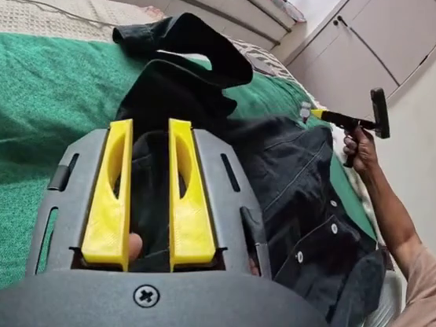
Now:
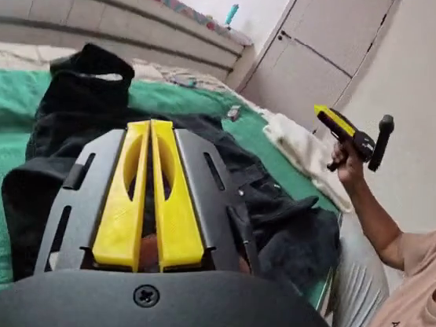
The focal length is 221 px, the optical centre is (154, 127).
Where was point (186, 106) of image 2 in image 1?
[271, 105]
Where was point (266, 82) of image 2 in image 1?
[313, 65]
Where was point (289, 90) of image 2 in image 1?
[334, 81]
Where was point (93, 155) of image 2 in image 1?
moved
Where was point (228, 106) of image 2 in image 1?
[299, 102]
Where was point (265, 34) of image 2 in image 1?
[321, 14]
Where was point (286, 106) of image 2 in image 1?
[328, 96]
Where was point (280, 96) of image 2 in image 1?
[326, 84]
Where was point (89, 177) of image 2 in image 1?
moved
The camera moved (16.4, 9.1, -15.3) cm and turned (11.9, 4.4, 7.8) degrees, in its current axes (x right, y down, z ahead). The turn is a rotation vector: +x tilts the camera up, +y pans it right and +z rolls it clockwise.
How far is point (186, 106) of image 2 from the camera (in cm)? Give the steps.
In image 1: (271, 105)
Lens distortion: too large to triangulate
Estimated depth: about 72.0 cm
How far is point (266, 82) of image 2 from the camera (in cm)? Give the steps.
In image 1: (313, 65)
Lens distortion: too large to triangulate
Estimated depth: about 242.7 cm
